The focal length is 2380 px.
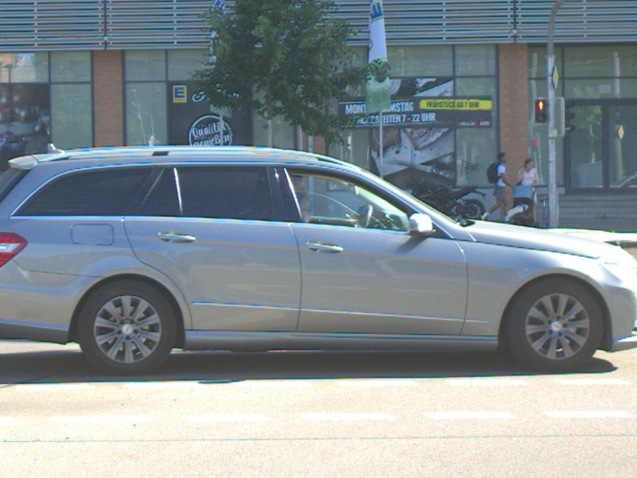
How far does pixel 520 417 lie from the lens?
13.6 meters

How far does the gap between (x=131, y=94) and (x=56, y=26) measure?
2.69 metres

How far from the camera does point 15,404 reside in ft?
46.4

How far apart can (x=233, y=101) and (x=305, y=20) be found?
8.05 ft

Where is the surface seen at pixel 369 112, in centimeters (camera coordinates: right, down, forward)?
(118, -292, 5517)

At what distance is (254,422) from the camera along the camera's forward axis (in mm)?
13376

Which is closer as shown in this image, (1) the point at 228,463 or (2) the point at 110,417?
(1) the point at 228,463

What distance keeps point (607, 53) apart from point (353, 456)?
54075 mm

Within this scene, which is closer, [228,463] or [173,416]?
[228,463]

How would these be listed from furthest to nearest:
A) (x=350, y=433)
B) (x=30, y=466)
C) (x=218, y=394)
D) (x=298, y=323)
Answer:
1. (x=298, y=323)
2. (x=218, y=394)
3. (x=350, y=433)
4. (x=30, y=466)

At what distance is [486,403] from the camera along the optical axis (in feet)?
47.1

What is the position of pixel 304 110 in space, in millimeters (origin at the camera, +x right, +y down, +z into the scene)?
(-311, -2931, 54562)

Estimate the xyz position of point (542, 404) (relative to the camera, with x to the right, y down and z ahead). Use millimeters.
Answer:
(1347, 990, 14400)

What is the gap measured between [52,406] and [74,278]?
5.81 feet

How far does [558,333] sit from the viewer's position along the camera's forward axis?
52.6ft

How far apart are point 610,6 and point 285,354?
47.0m

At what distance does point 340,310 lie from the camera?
51.7 ft

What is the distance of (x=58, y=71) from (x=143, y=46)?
2.40 meters

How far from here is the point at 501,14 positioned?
62.4 meters

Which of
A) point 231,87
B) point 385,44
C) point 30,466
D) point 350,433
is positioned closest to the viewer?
point 30,466

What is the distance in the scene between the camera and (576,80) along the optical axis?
5467cm

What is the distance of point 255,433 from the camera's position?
12841 mm

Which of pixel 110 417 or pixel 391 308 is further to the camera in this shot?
pixel 391 308
